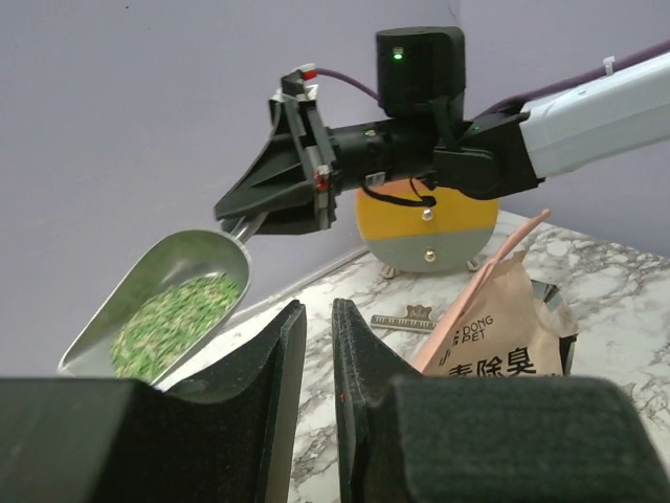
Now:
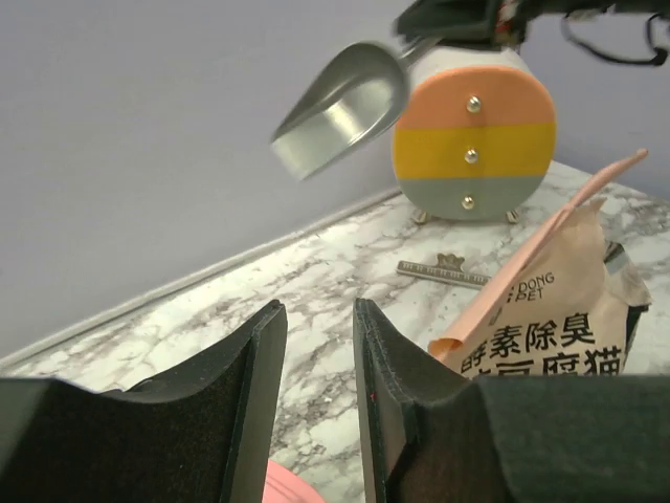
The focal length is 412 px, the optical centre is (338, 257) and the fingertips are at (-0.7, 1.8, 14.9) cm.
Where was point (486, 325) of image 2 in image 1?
[436, 366]
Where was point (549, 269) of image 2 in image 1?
[487, 313]
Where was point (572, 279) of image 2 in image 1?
[508, 319]
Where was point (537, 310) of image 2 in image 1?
[482, 349]
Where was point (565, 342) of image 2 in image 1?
[511, 374]
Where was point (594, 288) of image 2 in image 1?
[528, 325]
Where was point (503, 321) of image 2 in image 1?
[453, 361]
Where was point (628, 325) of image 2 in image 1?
[562, 354]
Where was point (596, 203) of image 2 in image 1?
[519, 255]
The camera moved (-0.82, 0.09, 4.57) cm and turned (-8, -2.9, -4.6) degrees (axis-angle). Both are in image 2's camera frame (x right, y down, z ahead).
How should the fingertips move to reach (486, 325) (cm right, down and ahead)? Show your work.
In image 1: (436, 366)
Lens distortion: small
Without the rotation = (436, 366) rotated by (8, 2.9, 4.6) degrees = (449, 315)
Parallax in x = 449 - 486 = -37 px
Pixels from centre = 449 - 338 = 111 px
Depth = (focal length * move right - pixels from centre * move ahead) / parallax = (412 * (-0.82) - 111 * 4.57) / (-37) = (-337.84 - 507.27) / (-37) = -845.11 / (-37) = 22.8 cm
Right of the camera = (x - centre x) * depth / focal length = (486 - 338) * 22.8 / 412 = 8.2 cm
Down from the camera = (y - centre y) * depth / focal length = (325 - 257) * 22.8 / 412 = 3.8 cm
Offset = (right, down, depth) - fingertips = (8.2, 3.8, 22.8) - (-0.7, 1.8, 14.9) = (8.9, 2.0, 7.9) cm
Between the fingers? no
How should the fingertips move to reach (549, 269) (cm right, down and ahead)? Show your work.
In image 1: (487, 313)
Lens distortion: small
Without the rotation = (487, 313) rotated by (8, 2.9, 4.6) degrees = (506, 268)
Parallax in x = 506 - 549 = -43 px
Pixels from centre = 506 - 338 = 168 px
Depth = (focal length * move right - pixels from centre * move ahead) / parallax = (412 * (-0.82) - 168 * 4.57) / (-43) = (-337.84 - 767.76) / (-43) = -1105.6 / (-43) = 25.7 cm
Right of the camera = (x - centre x) * depth / focal length = (549 - 338) * 25.7 / 412 = 13.2 cm
Down from the camera = (y - centre y) * depth / focal length = (269 - 257) * 25.7 / 412 = 0.7 cm
Offset = (right, down, depth) - fingertips = (13.2, 0.7, 25.7) - (-0.7, 1.8, 14.9) = (13.9, -1.1, 10.8) cm
Between the fingers? no
